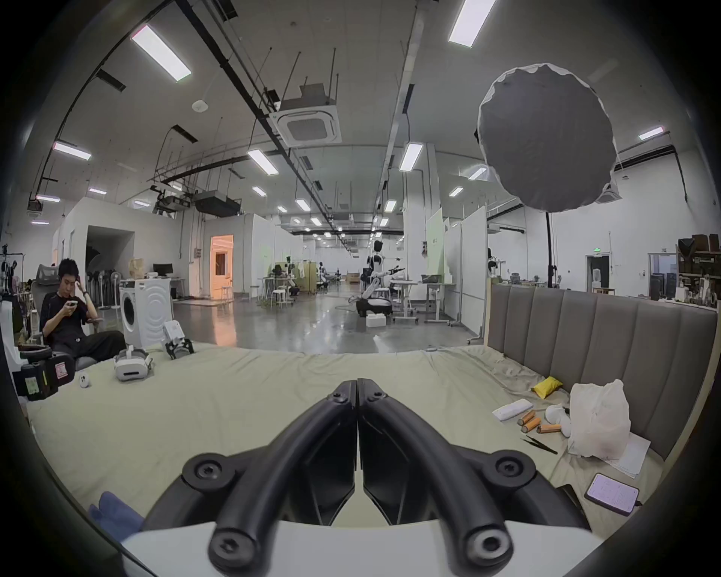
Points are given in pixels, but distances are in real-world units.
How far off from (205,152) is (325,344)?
628.4 centimetres

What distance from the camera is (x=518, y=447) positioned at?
32.3 centimetres

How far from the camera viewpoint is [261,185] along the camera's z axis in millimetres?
6451

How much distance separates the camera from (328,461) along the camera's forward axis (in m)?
0.07

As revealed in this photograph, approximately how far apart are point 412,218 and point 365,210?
8.003ft

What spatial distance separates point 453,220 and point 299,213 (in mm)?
5638

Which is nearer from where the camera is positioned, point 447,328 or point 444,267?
point 447,328

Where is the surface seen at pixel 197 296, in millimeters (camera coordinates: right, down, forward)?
(-5578, 269, 5923)

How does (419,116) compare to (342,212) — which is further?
(342,212)

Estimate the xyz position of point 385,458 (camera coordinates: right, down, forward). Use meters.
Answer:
(0.010, 0.067, 0.067)

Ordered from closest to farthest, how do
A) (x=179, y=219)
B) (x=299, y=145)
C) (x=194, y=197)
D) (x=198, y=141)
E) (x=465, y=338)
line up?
(x=465, y=338) → (x=299, y=145) → (x=198, y=141) → (x=194, y=197) → (x=179, y=219)

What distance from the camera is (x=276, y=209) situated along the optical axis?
7369 millimetres

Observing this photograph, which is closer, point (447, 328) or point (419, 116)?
point (447, 328)

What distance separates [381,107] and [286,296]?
5302mm

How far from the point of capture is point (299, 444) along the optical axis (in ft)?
0.18

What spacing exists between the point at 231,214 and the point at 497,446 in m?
8.18

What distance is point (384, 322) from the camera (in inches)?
137.93

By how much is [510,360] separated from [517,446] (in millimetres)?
566

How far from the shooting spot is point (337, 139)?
10.336ft

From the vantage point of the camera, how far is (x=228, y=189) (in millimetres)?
5789

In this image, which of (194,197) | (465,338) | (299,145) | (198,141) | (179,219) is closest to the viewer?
(465,338)

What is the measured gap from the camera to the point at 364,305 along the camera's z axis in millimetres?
4123

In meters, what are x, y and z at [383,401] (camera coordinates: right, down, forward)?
(0.009, 0.045, 0.078)
